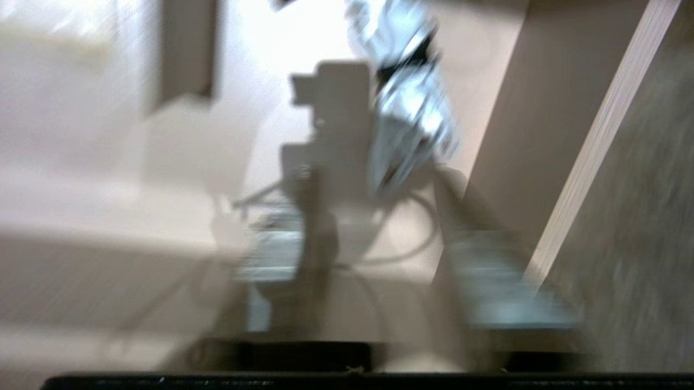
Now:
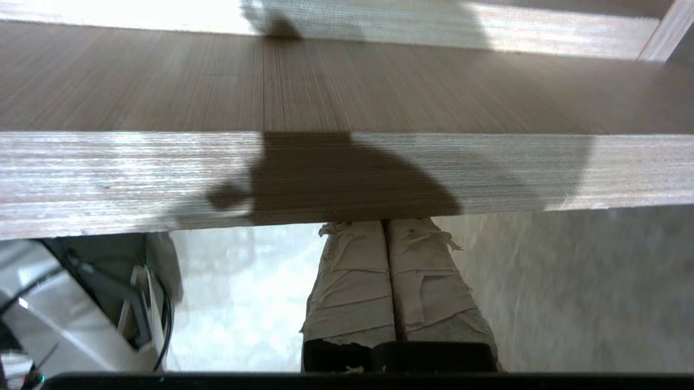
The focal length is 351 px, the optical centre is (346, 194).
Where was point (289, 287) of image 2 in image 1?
out of view
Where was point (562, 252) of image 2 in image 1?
out of view
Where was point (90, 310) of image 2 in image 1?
out of view
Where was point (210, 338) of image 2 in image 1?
out of view
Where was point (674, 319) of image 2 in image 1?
out of view
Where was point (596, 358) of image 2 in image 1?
out of view
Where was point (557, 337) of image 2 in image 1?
out of view
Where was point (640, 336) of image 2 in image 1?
out of view
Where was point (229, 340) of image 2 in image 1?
out of view
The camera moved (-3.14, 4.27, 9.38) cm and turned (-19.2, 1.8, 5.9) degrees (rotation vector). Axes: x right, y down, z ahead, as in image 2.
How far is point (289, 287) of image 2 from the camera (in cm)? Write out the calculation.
In image 1: out of view, so can't triangulate
Estimated depth ≈ 96.7 cm
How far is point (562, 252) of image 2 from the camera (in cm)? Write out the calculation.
In image 1: out of view, so can't triangulate
Estimated depth ≈ 38.7 cm
